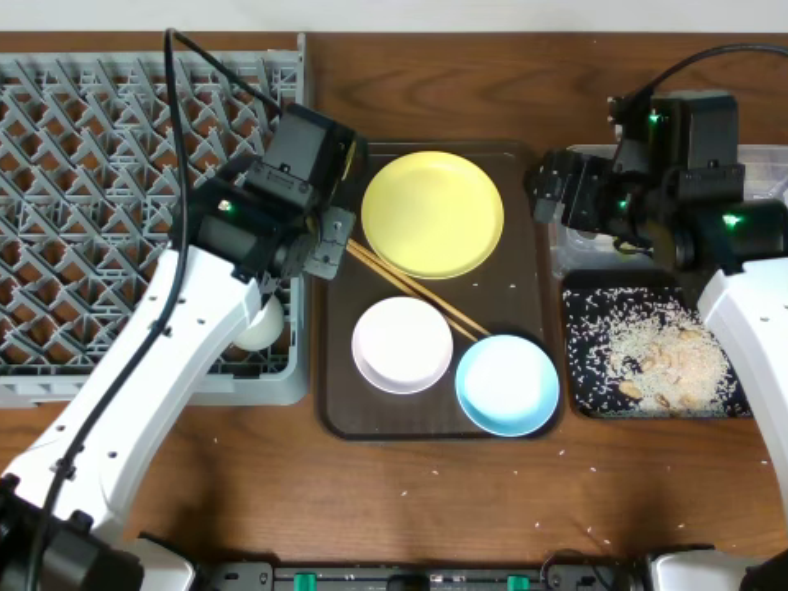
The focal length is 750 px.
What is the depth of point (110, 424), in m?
0.43
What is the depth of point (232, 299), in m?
0.47
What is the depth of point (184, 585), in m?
0.67
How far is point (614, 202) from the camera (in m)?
0.66
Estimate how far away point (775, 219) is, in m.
0.52
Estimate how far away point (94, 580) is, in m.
0.40
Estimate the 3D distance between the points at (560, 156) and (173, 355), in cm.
40.7
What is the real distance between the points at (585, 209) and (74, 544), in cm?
50.1
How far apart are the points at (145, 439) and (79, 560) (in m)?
0.08
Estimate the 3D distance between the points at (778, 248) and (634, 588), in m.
0.36
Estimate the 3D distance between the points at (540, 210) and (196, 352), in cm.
37.7
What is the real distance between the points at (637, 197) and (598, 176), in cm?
4.8
